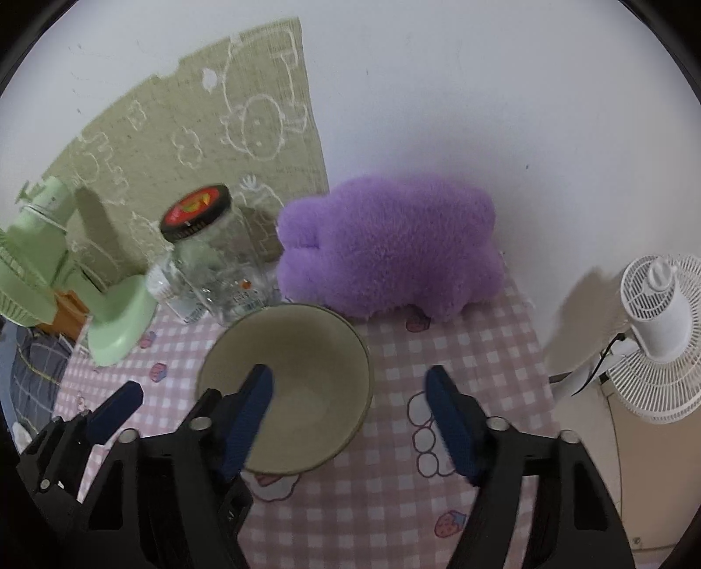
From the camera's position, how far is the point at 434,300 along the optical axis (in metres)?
0.235

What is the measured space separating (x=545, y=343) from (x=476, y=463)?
650 mm

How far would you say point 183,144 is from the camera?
218 mm

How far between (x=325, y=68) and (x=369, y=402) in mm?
266

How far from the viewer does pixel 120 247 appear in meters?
0.326

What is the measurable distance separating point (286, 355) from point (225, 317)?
0.107 metres

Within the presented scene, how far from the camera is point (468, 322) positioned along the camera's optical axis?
0.815 feet

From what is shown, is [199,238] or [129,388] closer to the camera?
[129,388]

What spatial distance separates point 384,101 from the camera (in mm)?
196

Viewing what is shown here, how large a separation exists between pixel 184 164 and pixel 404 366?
318 mm

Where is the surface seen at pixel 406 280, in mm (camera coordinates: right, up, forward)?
(50, 17, 227)

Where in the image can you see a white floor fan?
(657, 324)

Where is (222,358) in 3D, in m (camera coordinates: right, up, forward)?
(-0.096, -0.044, 0.186)

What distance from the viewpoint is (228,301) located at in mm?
251

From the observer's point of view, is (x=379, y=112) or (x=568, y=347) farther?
(x=568, y=347)

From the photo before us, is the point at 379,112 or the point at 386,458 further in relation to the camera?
the point at 379,112

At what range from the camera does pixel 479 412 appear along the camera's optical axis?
0.079 meters

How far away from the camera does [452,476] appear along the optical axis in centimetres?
16.4
